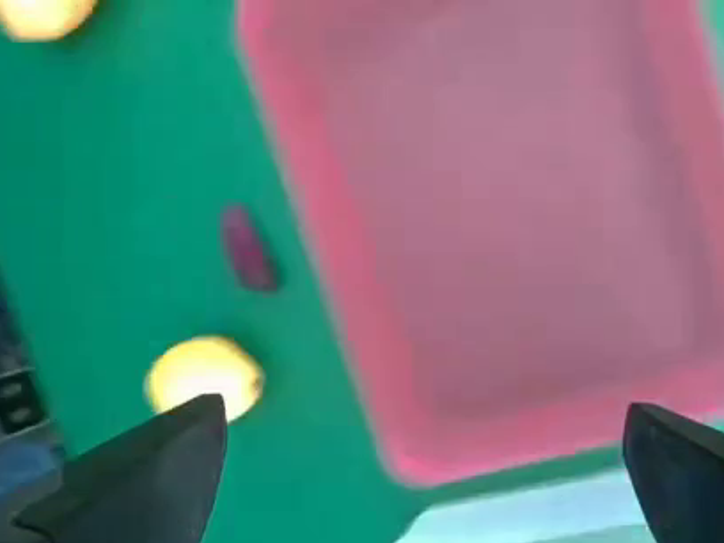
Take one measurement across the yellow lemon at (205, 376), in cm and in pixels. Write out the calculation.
Actual span ≈ 6.7 cm
Edges: (151, 369), (264, 384)
Span in pixels = √((264 - 151)² + (384 - 369)²) = 114 px
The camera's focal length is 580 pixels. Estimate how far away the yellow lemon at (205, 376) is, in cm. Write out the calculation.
Distance from the camera = focal length · actual span / span in pixels = 580 · 6.7 / 114 = 34.1 cm
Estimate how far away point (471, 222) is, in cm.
32.2
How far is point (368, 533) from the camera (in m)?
0.372
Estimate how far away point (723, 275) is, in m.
0.281
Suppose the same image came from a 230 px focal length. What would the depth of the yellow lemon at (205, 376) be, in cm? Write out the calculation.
Distance from the camera = focal length · actual span / span in pixels = 230 · 6.7 / 114 = 13.5 cm
